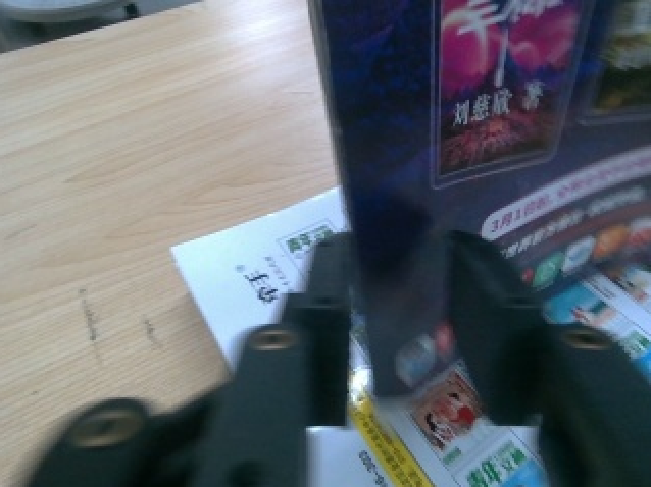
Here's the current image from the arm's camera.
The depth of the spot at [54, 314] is 20 centimeters.
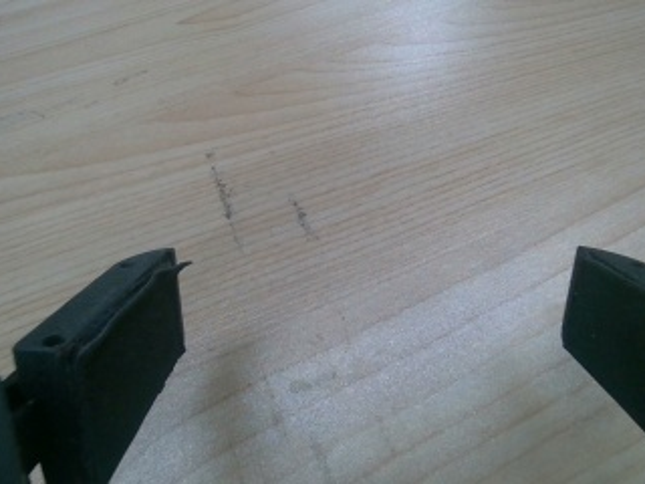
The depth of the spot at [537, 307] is 12 centimeters.
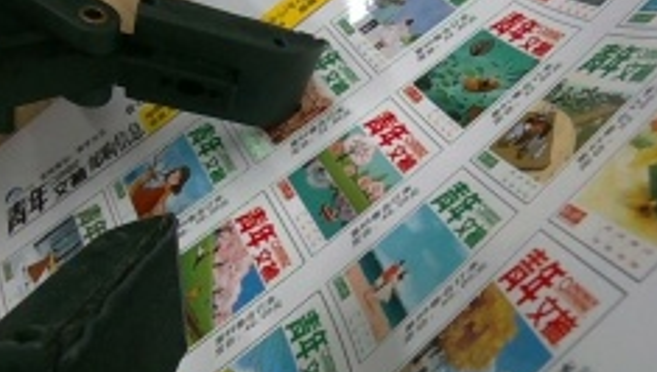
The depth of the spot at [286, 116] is 16 centimeters.
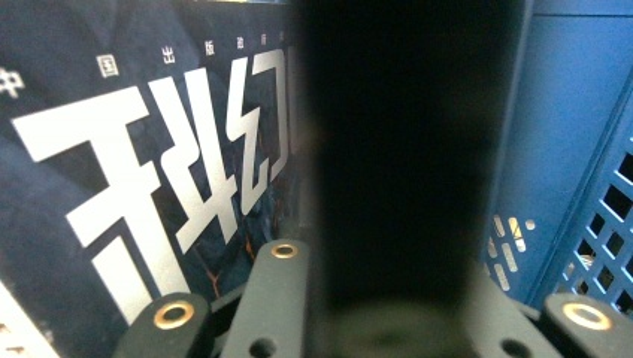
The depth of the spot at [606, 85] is 17 centimeters.
